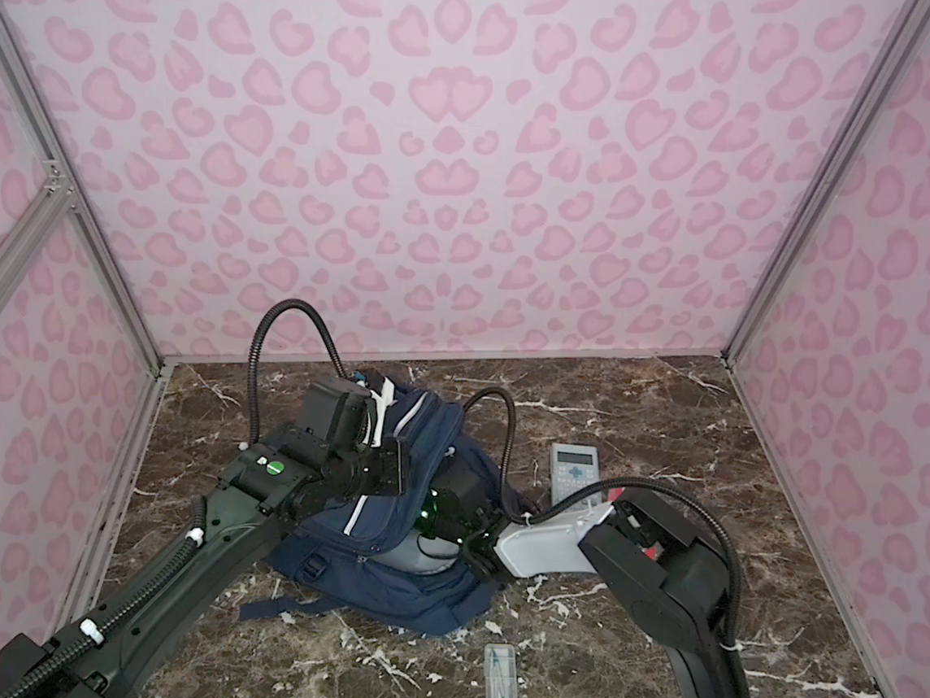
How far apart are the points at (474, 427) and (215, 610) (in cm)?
53.1
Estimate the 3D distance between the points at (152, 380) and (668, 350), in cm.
107.3
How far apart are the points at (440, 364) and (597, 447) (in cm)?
35.1
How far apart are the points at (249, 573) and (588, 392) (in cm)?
69.6
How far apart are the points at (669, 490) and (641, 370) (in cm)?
71.3
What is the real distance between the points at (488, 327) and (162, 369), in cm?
67.4
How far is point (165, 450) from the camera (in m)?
1.097
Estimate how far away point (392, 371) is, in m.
1.214
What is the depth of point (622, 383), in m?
1.185
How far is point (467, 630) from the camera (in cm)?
88.1
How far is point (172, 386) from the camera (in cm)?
119.8
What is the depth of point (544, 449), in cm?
108.6
